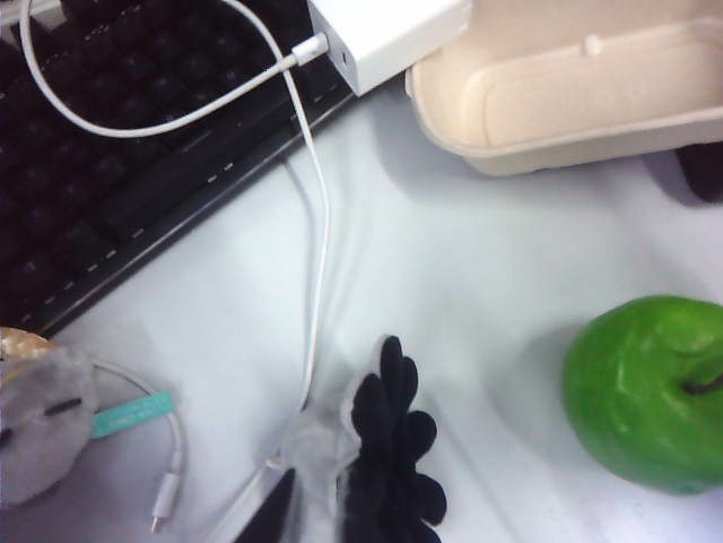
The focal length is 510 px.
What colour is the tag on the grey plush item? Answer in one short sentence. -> The tag is teal.
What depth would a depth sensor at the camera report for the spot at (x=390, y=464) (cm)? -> about 19.4 centimetres
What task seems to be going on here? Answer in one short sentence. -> The gripper is over a cluttered desk, perhaps to pick up or sort items, but the exact task isn't clear.
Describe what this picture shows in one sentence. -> A white desk holds a black keyboard, a white box with a cable plugged in, a beige tray, a green apple and a grey plush item, with black gripper parts at the bottom edge.
